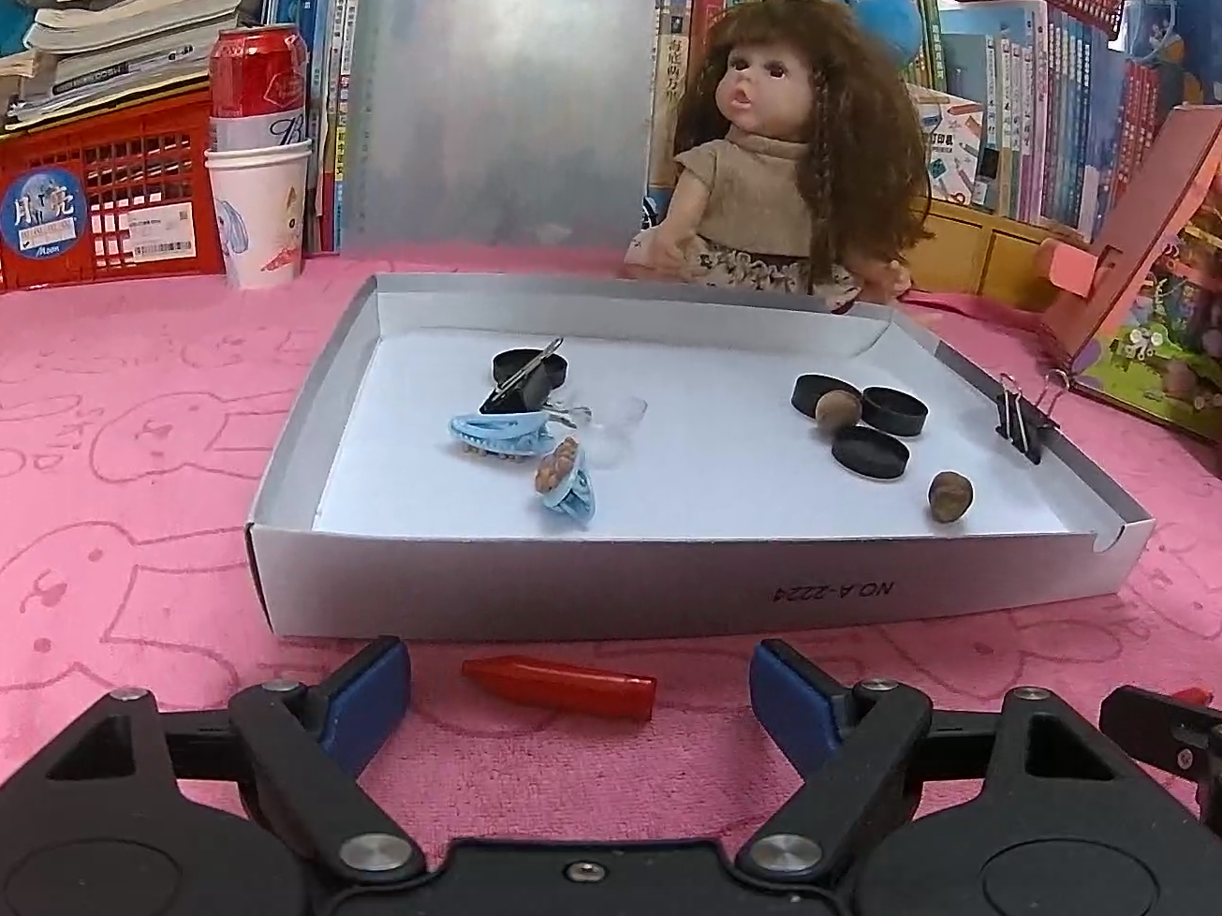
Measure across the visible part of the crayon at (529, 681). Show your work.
True size ≈ 4.6 cm
Edges: (462, 671), (654, 702)
Size in pixels = √((654 - 462)² + (702 - 671)²) = 194 px
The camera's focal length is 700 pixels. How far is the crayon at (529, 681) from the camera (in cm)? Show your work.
Distance = focal length · true size / size in pixels = 700 · 4.6 / 194 = 16.6 cm
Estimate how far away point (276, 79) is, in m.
0.36
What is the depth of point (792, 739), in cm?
11.9
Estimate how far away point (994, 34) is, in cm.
48.0
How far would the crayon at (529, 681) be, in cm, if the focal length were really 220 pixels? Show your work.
Distance = focal length · true size / size in pixels = 220 · 4.6 / 194 = 5.2 cm
